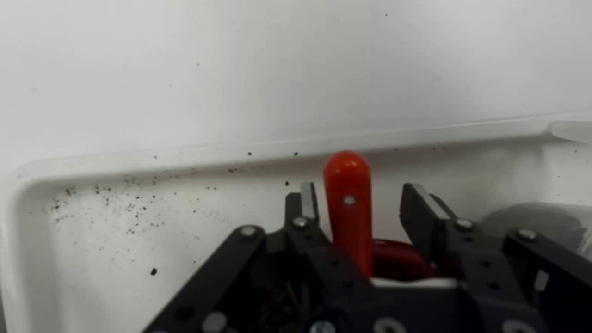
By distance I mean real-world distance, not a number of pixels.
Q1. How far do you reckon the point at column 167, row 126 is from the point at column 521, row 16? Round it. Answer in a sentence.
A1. In the real scene, the point at column 167, row 126 and the point at column 521, row 16 are separated by 23 cm, point to point.

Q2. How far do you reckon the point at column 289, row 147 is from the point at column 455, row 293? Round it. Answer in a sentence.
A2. In the real scene, the point at column 289, row 147 and the point at column 455, row 293 are separated by 11 cm, point to point.

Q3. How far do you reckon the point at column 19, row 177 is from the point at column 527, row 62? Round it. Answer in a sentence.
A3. In the real scene, the point at column 19, row 177 and the point at column 527, row 62 are separated by 30 cm, point to point.

